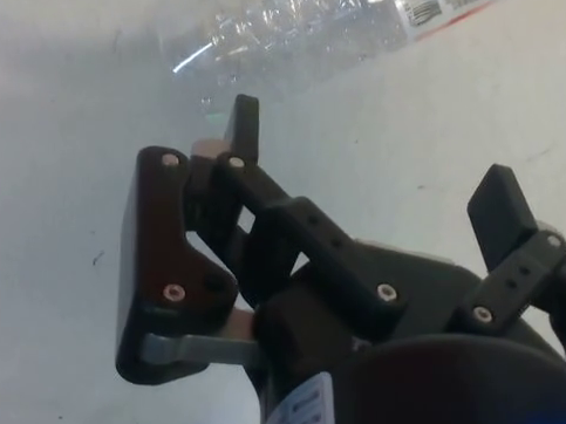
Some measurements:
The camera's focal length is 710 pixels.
Query: between point (x=87, y=351) and point (x=321, y=108) which is further from camera
Result: point (x=87, y=351)
Query: What's the distance from my viewpoint to the bottle near (x=376, y=9)? Measure in mm. Leave out the unit.
Result: 312
Query: I'd like the distance from the camera to point (x=553, y=59). Measure in mm. Leave out the unit.
Result: 402
Query: How far is point (x=59, y=131) from where the picture was taken? Measure in mm. Leave out the unit.
Result: 420
Query: So how far is point (x=87, y=351) from the bottle near (x=376, y=9)? Measure in mm. Leave out the unit.
Result: 375
Query: Please tell me the depth of point (x=2, y=39) as seen from the camera. Measure in mm. Leave out the unit.
Result: 380
